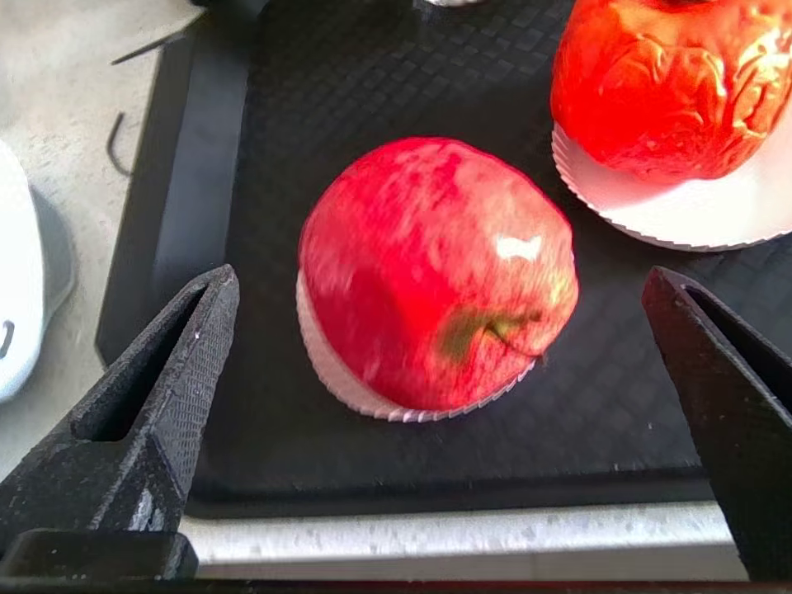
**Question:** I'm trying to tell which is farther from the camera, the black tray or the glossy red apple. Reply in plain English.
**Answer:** The black tray sits farther back.

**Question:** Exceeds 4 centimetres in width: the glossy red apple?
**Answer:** yes

